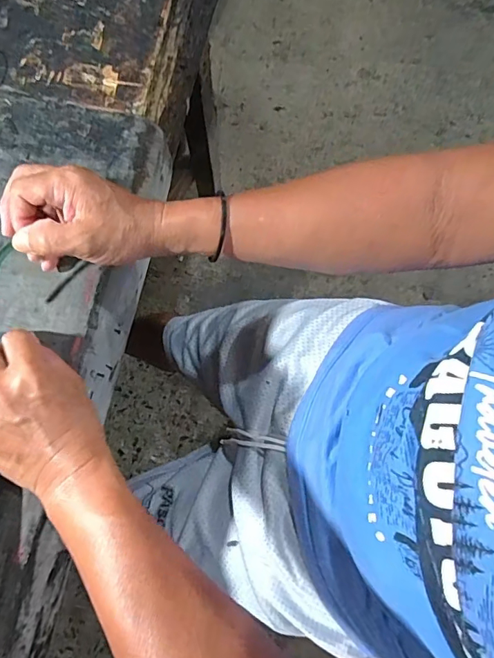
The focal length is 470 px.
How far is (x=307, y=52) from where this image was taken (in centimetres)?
142.0

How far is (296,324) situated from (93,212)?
27.3 centimetres

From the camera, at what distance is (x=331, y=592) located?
42.2cm

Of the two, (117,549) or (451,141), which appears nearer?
(117,549)

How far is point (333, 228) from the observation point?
36.1cm

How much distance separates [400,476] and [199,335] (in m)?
0.388

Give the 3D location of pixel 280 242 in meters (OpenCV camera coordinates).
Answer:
(0.023, -0.067, 0.368)

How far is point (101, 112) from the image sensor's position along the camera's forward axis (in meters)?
0.424

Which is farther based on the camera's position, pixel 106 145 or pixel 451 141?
pixel 451 141

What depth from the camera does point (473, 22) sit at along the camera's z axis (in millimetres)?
1444

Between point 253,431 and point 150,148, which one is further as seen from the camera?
point 253,431

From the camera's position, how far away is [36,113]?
421 mm

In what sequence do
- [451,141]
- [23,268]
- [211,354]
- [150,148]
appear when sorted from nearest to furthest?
1. [23,268]
2. [150,148]
3. [211,354]
4. [451,141]

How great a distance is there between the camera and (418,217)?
13.77 inches

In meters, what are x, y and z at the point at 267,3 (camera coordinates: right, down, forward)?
(0.051, -0.987, 1.422)

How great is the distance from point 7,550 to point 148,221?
0.880 ft

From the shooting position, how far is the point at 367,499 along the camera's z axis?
0.344m

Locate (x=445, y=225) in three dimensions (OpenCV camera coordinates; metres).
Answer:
(0.136, -0.073, 0.344)

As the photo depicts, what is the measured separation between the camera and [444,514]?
28.3cm

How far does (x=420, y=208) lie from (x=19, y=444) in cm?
32.3

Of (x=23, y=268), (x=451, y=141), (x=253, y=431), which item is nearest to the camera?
(x=23, y=268)

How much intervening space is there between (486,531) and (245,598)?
31.3 cm

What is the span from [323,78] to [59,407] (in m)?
1.367
